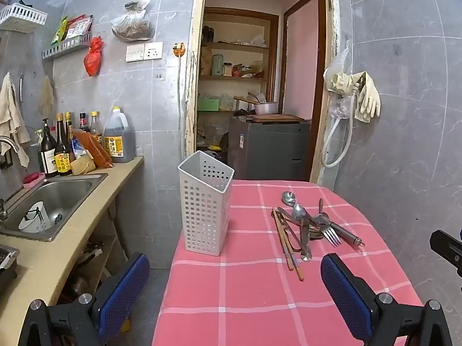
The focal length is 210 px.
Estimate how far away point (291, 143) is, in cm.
141.6
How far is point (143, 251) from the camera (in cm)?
115.5
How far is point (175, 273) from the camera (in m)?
0.33
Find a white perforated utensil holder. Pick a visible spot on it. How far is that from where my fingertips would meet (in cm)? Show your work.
Where the fingertips would meet: pixel (235, 249), depth: about 13.1 cm
White perforated utensil holder: pixel (198, 226), depth: about 35.6 cm
Forward = object depth - fingertip depth = 35.6 - 13.1 = 22.5 cm
Right of the fingertips: about -6.5 cm
Down from the fingertips: about 1.8 cm
Total distance = sqrt(forward^2 + right^2 + down^2) = sqrt(22.5^2 + (-6.5)^2 + 1.8^2) = 23.5 cm
